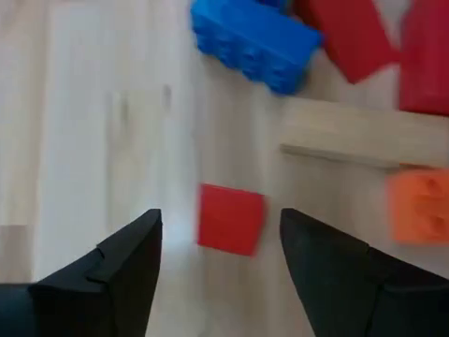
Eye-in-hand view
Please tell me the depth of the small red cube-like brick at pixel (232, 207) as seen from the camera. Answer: Around 14.5 centimeters
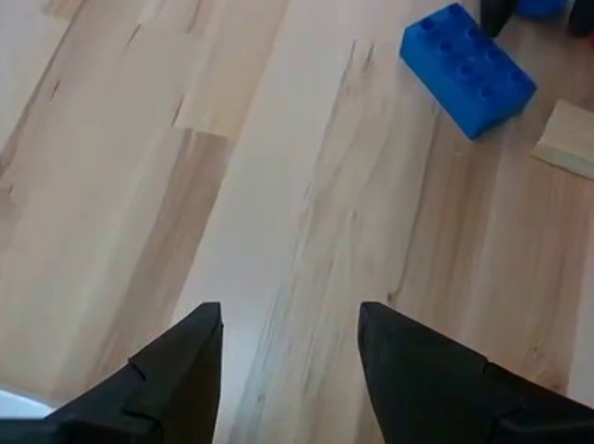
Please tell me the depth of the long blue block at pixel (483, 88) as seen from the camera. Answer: Around 22.2 centimeters
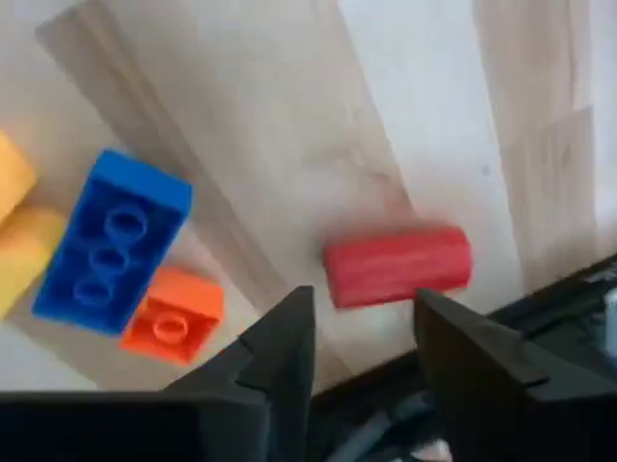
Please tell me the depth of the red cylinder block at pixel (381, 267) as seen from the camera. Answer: Around 17.9 centimeters
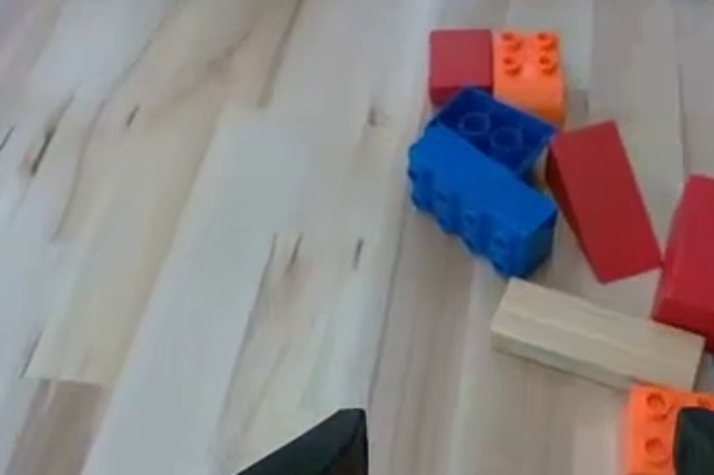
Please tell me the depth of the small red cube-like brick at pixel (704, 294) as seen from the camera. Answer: Around 23.9 centimeters
